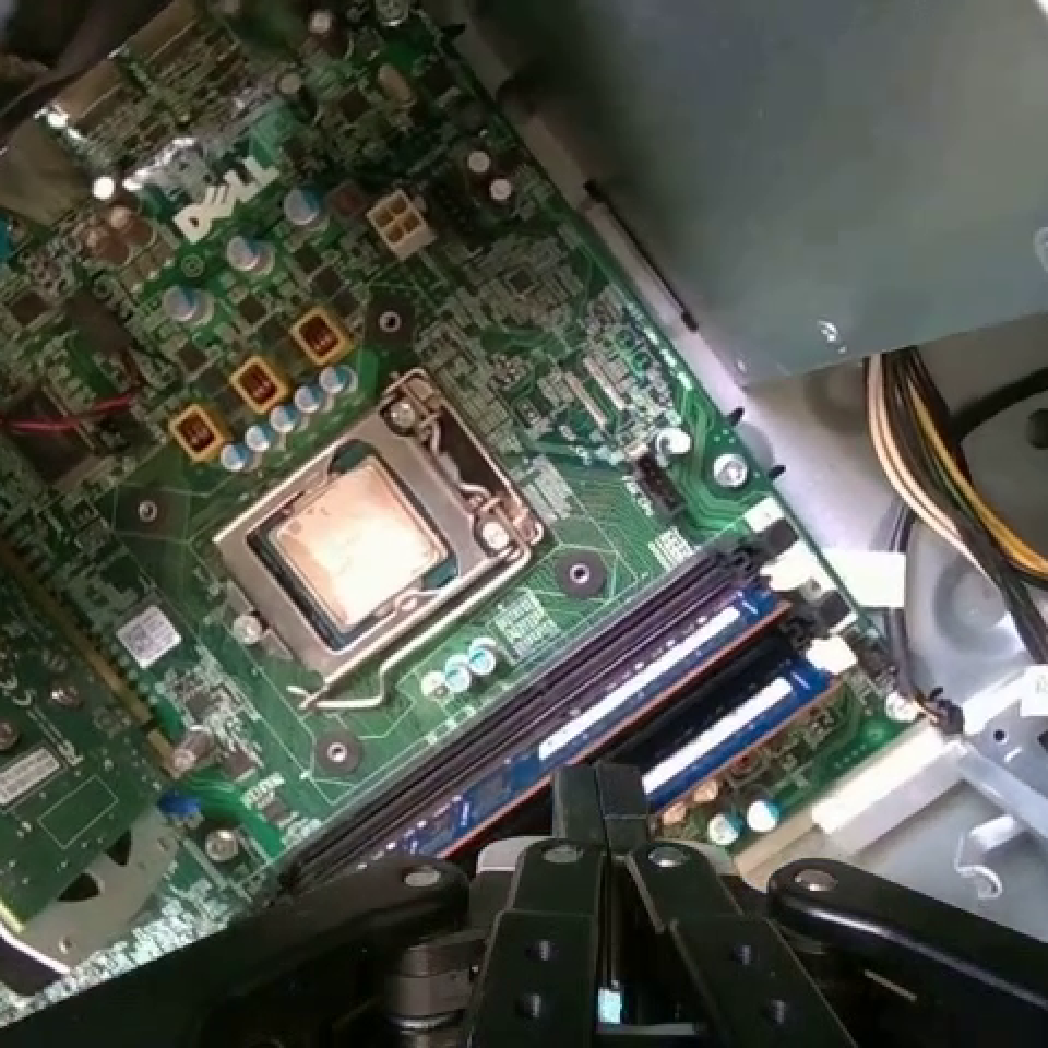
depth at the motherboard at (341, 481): 8.0in
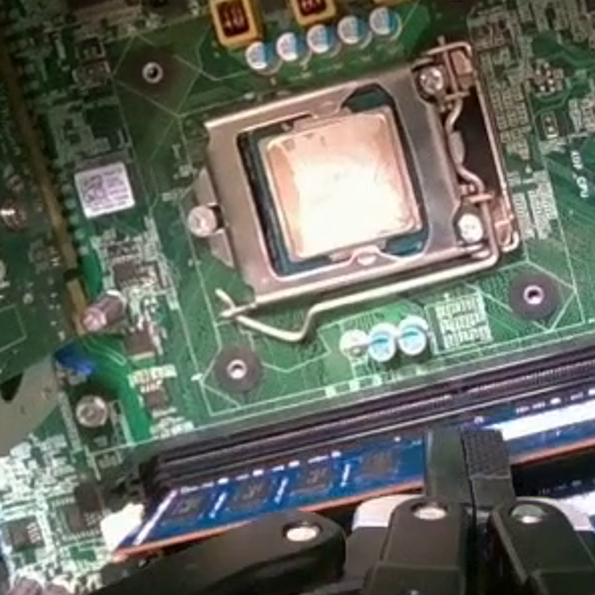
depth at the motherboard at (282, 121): 7.3in
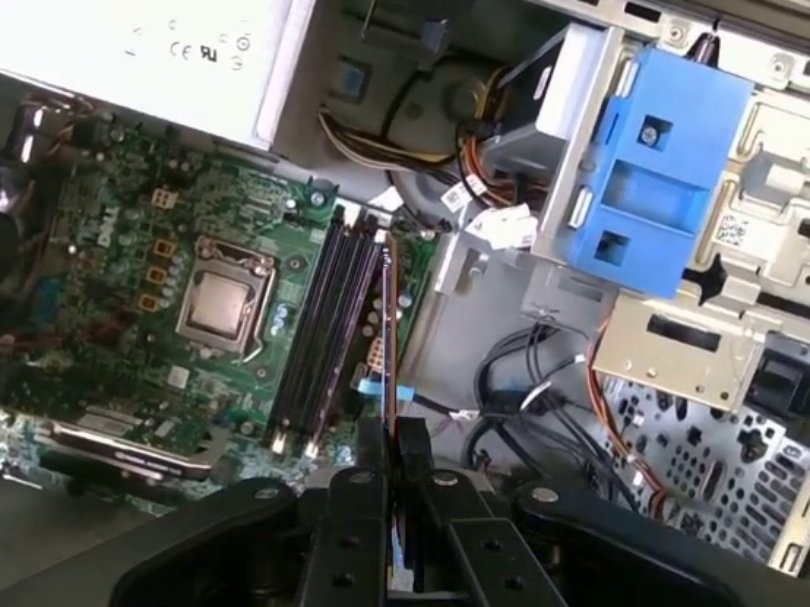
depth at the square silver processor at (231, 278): 14.4in
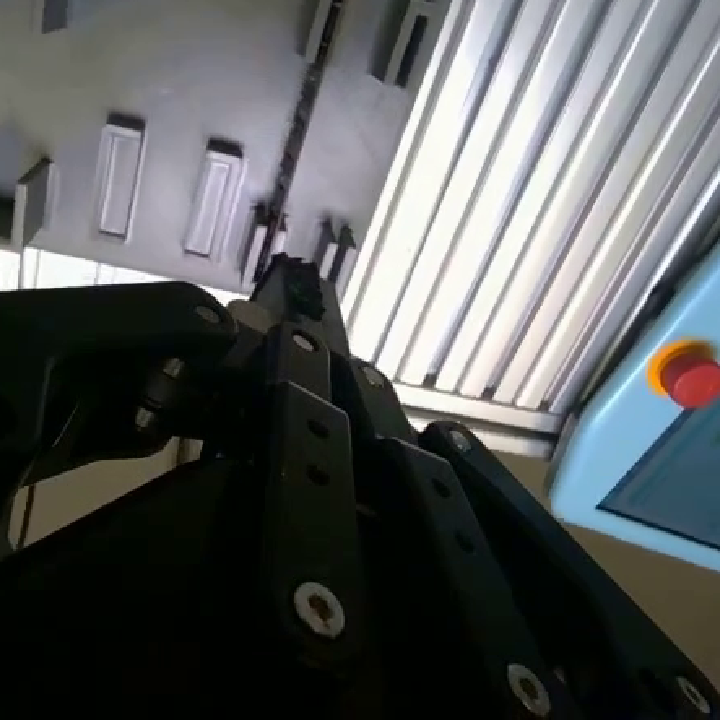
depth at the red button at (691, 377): 13.1in
